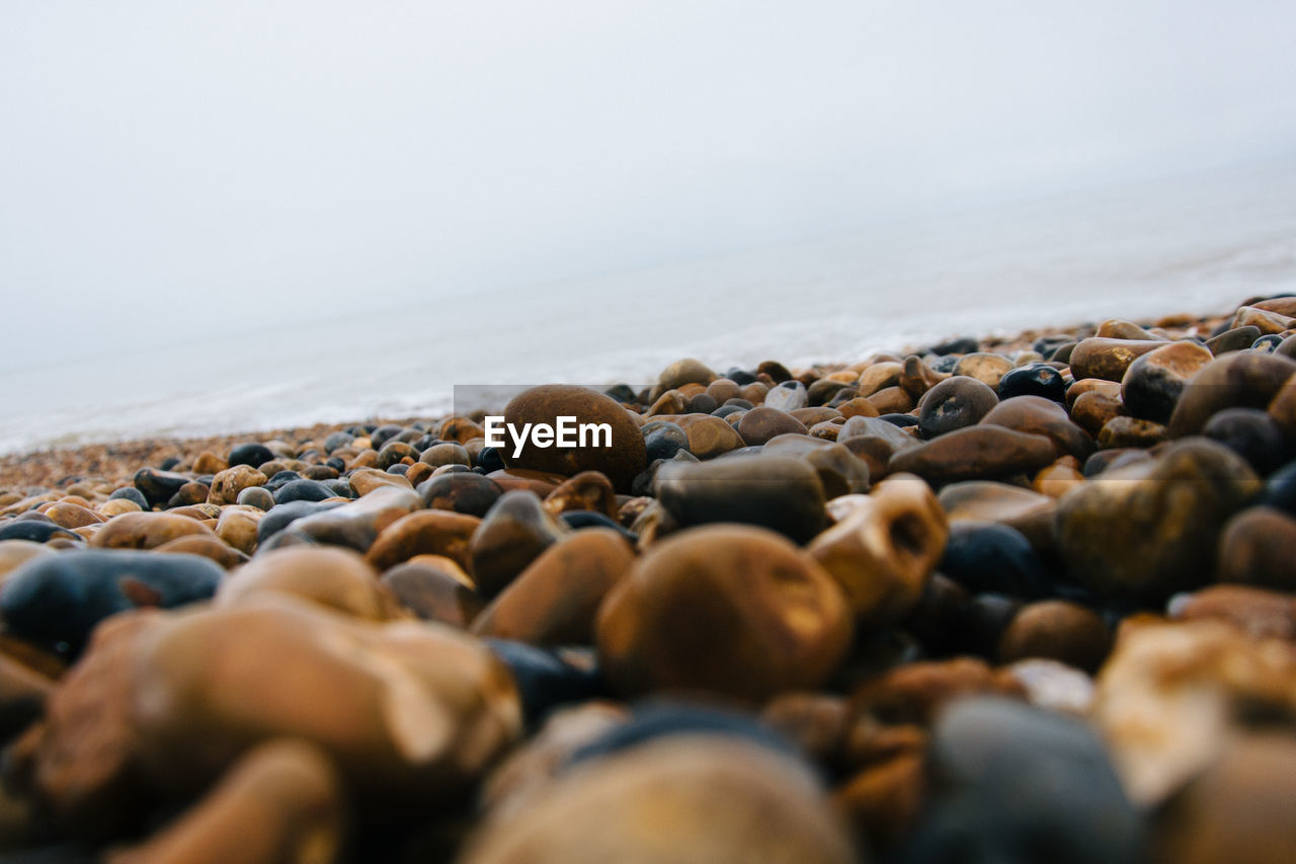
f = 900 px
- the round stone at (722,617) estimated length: 2.1 inches.
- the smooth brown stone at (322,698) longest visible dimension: 2.7 inches.
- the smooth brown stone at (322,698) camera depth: 6.1 inches.
